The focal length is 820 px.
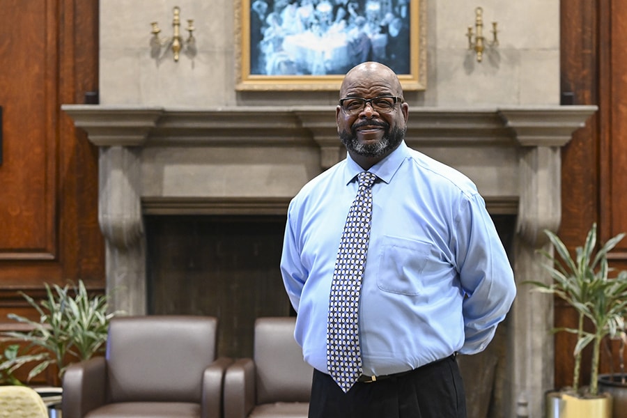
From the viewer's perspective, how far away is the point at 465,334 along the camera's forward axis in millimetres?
2070

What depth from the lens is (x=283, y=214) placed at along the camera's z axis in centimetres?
479

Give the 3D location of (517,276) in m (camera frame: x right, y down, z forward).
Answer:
(1.17, 0.39, 4.71)

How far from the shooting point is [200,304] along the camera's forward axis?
4.97 metres

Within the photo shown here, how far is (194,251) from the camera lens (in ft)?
16.3

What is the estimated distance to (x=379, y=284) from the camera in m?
1.88

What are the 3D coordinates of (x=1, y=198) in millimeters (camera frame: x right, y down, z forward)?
(-1832, -59, 4820)

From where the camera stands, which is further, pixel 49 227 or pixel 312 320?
pixel 49 227

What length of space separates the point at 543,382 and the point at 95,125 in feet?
9.50

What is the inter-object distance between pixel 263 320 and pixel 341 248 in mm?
2221

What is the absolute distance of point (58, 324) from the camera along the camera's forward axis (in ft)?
14.2

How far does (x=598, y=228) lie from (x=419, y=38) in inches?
60.2

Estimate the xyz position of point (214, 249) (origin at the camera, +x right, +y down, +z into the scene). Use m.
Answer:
(-0.60, 0.24, 4.98)

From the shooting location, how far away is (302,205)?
2158mm

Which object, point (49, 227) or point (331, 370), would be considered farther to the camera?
point (49, 227)

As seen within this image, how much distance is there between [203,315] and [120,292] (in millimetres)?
554

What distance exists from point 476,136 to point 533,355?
4.22ft

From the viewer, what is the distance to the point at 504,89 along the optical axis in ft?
15.0

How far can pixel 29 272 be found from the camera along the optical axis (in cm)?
485

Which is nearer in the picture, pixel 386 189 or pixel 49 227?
pixel 386 189

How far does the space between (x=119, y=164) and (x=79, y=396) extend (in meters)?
1.40
